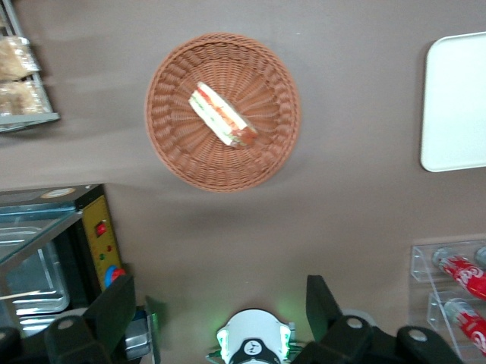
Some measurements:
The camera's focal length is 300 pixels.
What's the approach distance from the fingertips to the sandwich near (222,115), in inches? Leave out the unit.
15
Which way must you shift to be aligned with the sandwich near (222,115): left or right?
left
